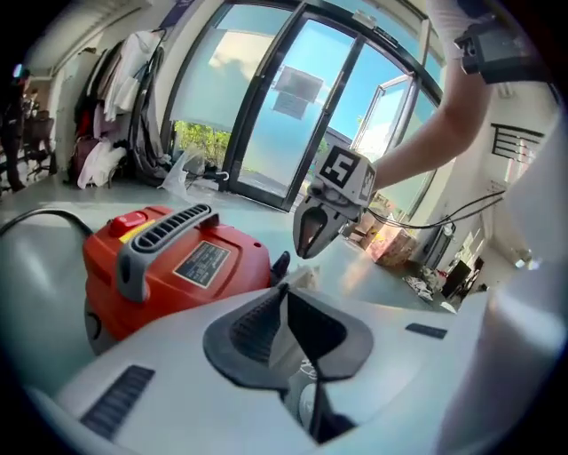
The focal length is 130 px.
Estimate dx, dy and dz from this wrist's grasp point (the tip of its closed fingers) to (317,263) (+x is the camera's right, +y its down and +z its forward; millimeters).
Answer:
(267, 233, 868)

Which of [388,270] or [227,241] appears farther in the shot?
[388,270]

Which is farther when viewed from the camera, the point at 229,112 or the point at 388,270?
the point at 388,270

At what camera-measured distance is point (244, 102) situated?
1004mm

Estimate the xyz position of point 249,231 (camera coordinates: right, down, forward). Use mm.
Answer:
(-228, 42, 959)

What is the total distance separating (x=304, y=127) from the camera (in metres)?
1.170

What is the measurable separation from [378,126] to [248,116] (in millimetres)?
1682

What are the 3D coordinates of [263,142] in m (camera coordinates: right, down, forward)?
(-0.185, -0.861, 1.250)

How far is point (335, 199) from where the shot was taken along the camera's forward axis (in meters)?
0.202

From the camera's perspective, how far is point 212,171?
1390mm

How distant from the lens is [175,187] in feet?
2.823

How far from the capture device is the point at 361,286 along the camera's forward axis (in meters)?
0.915

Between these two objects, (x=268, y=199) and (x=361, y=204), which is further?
(x=268, y=199)

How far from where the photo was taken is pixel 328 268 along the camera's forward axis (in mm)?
973

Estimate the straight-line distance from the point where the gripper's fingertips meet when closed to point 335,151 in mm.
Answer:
202

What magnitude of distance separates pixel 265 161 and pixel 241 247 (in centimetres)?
137.6

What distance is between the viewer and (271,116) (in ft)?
3.693

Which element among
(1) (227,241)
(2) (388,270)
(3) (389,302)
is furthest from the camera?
(2) (388,270)

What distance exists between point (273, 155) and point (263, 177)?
10.11 inches

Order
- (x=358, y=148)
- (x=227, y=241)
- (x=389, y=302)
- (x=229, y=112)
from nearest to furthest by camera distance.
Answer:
(x=227, y=241)
(x=389, y=302)
(x=229, y=112)
(x=358, y=148)

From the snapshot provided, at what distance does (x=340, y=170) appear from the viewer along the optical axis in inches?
6.96

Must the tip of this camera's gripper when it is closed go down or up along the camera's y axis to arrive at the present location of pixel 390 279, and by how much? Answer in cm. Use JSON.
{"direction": "down", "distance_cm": 53.4}

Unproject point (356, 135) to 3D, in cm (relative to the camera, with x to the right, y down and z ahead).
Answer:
(112.8, -135.6, 163.3)

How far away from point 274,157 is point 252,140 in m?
0.293

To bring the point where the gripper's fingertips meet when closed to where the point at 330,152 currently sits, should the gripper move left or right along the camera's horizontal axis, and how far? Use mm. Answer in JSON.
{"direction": "right", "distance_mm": 71}

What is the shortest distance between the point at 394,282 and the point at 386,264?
1.114 ft

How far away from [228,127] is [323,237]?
1520mm
